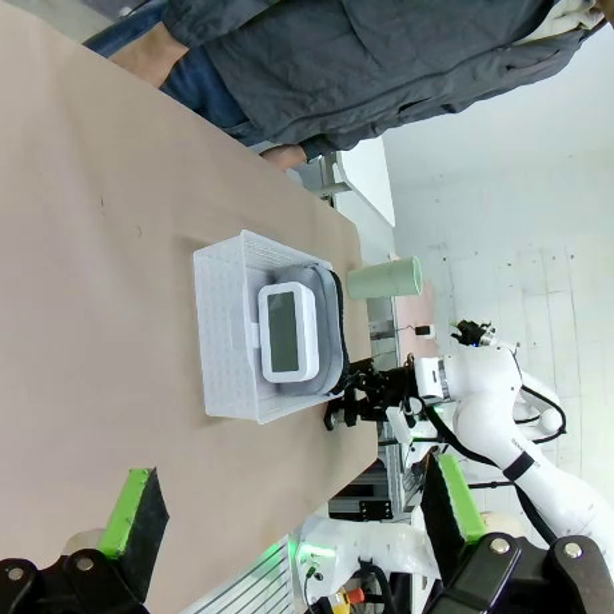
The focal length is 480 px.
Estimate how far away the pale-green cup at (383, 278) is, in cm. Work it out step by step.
Physical size: about 7.6 cm
Opposite edges: (382, 263), (385, 297)
Size in the image = sqrt((385 - 382)^2 + (297 - 263)^2) = 34 px
Depth = focal length * physical size / size in the image = 480 * 7.6 / 34 = 107.3 cm
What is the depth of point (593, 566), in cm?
7.6
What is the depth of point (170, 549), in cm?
46.4
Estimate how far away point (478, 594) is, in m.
0.077
